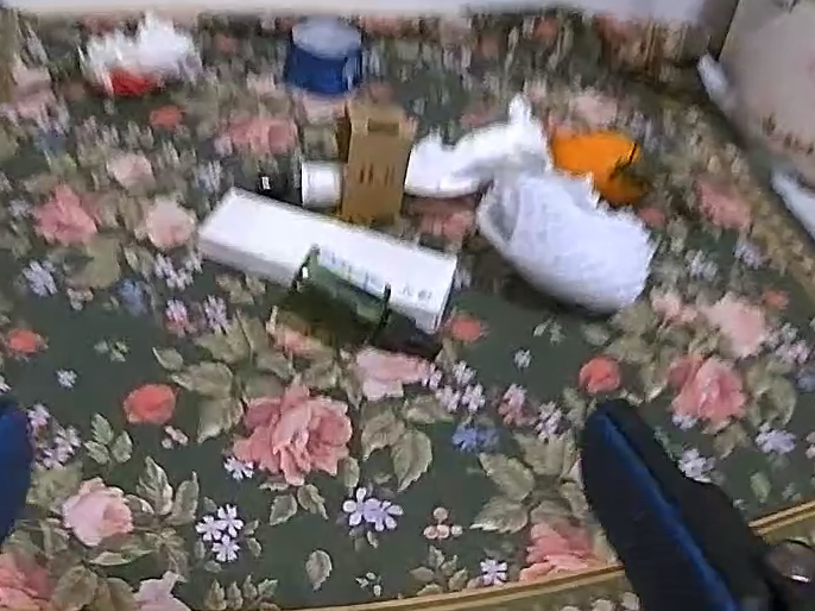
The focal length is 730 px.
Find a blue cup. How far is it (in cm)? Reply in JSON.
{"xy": [323, 54], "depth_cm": 60.6}
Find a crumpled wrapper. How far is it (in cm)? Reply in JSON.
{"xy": [138, 54], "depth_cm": 57.5}
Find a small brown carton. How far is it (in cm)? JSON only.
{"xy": [378, 151], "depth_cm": 45.9}
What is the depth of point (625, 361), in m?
0.417
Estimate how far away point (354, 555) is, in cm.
31.6
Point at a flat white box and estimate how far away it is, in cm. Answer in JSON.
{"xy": [290, 239], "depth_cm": 45.6}
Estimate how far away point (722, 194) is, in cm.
56.6
